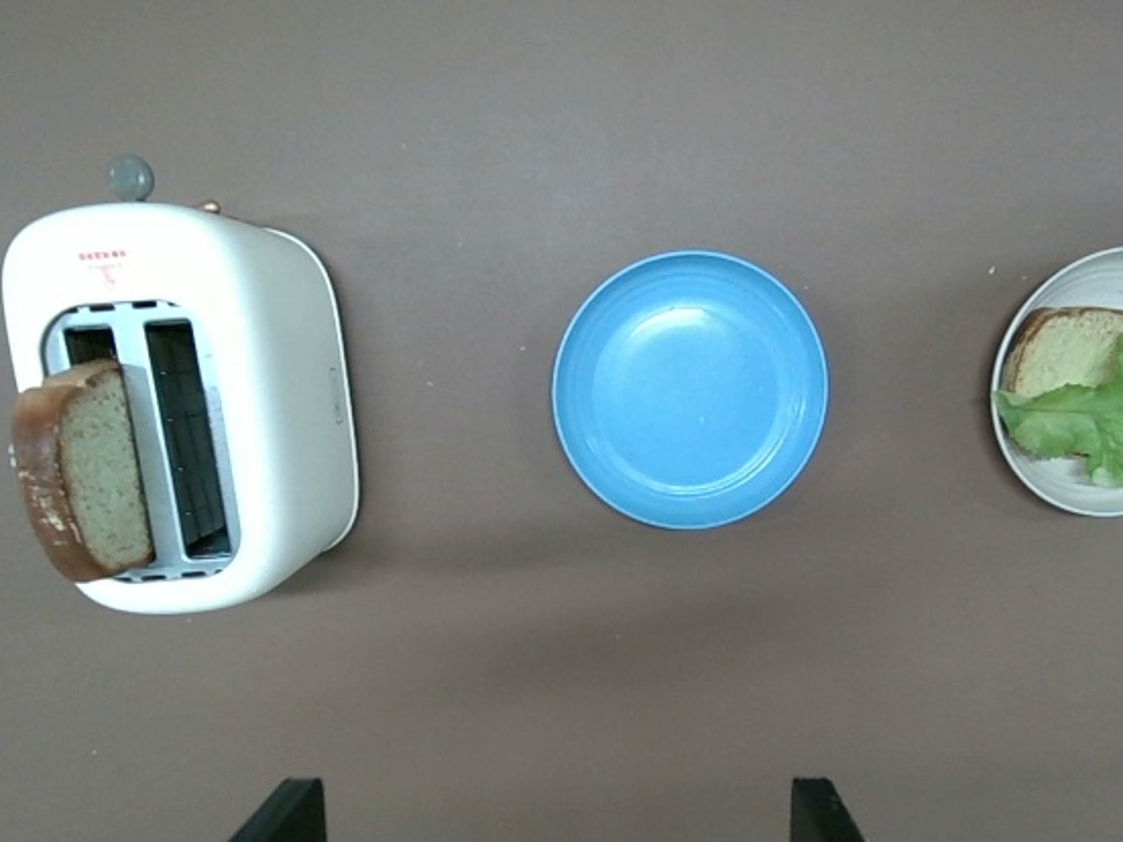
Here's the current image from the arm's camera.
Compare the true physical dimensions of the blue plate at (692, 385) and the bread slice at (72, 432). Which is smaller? the bread slice
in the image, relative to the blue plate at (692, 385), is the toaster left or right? left
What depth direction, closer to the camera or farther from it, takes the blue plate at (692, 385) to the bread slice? closer
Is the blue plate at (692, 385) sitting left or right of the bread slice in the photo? right
